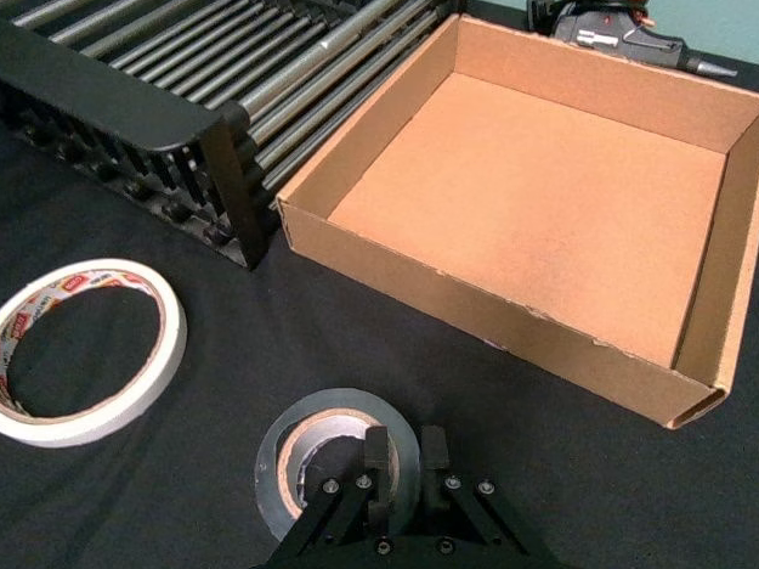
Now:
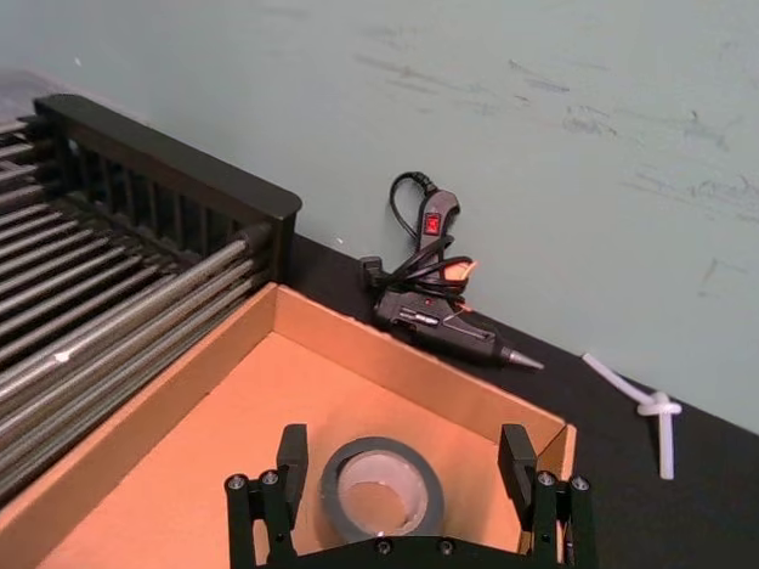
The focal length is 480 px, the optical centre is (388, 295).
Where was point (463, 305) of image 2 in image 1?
[645, 19]
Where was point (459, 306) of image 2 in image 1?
[641, 20]
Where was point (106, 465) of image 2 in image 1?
[356, 153]
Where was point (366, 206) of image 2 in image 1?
out of view
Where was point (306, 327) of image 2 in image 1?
[488, 57]
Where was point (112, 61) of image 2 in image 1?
out of view
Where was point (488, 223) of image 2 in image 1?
out of view
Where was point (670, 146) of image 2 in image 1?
out of view
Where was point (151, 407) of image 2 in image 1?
[380, 111]
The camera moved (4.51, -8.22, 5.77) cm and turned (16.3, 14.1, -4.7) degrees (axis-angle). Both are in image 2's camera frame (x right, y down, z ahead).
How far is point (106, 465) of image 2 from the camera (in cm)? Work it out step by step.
Match in image 1: (356, 153)
Lens distortion: small
Corrected for the turn = (356, 153) rotated by (-16.3, -14.1, 4.7) degrees = (243, 284)
Parallax in y = 284 - 465 = -181 px
Pixels from centre = 284 - 295 = -11 px
Depth = (focal length · move down - pixels from centre · move ahead) / parallax = (480 · (-8.22) - (-11) · 5.77) / (-181) = (-3945.6 - (-63.47)) / (-181) = -3882.13 / (-181) = 21.4 cm
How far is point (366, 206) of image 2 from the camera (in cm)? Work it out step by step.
Match in image 1: out of view, so can't triangulate
Estimated depth ≈ 38.6 cm
